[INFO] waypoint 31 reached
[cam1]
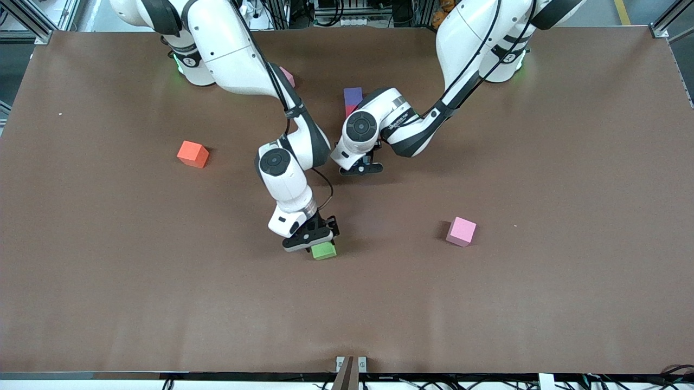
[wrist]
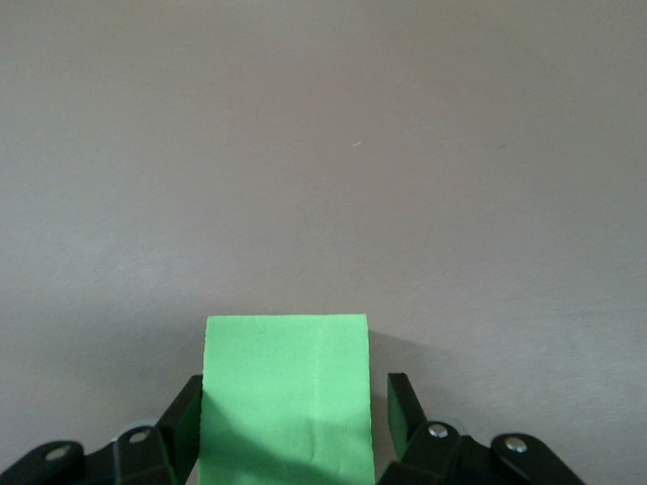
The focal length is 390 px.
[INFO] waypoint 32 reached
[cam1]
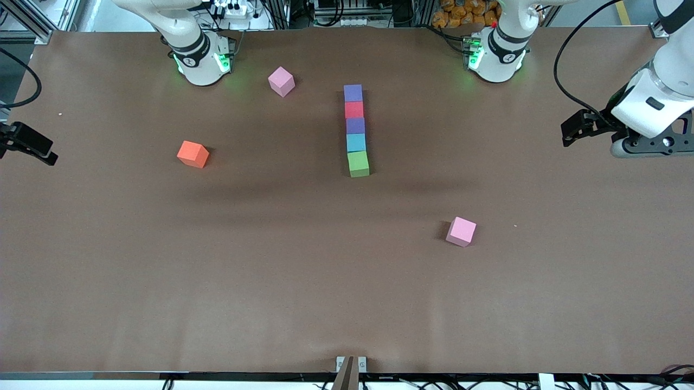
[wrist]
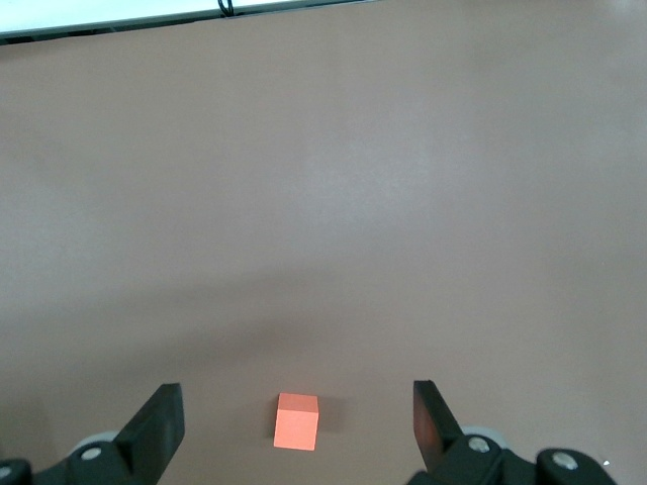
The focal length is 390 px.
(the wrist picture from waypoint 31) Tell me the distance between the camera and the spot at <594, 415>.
About 0.174m.
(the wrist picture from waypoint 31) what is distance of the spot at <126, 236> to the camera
Approximately 0.226m.
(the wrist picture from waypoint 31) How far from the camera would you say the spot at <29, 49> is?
The depth is 0.272m.
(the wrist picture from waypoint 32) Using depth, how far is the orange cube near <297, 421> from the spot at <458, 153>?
Approximately 0.491m.
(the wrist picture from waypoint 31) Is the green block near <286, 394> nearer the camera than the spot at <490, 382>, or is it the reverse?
I'd say the green block near <286, 394>.
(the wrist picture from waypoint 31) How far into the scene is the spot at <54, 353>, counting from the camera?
0.213m.
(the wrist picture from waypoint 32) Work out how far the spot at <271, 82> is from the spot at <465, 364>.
About 0.558m.
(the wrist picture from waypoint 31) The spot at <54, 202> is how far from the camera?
I'd say 0.238m.
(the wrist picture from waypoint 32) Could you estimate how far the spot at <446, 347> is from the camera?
Maybe 0.648m.
